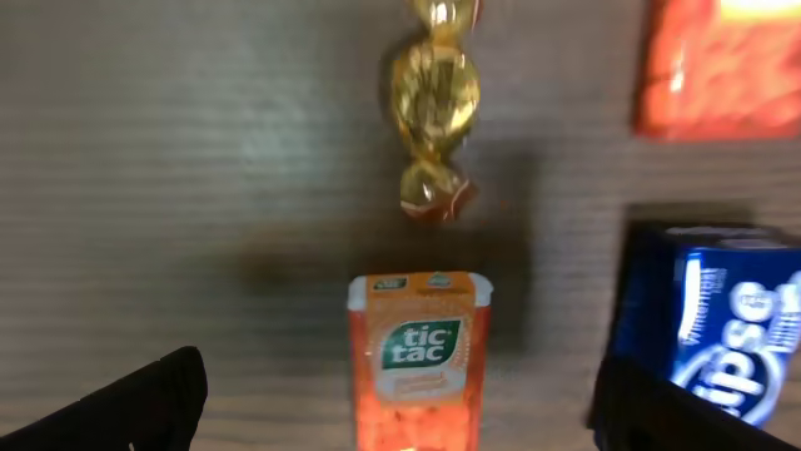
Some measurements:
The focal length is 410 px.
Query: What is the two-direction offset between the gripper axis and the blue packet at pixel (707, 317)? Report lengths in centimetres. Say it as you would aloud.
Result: Right eight centimetres / up one centimetre.
